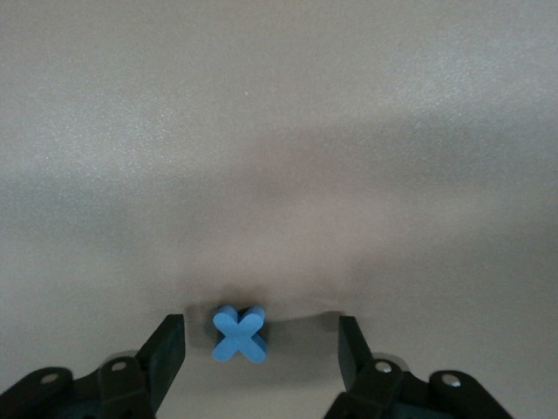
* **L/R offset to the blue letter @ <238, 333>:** Left 0.009m.
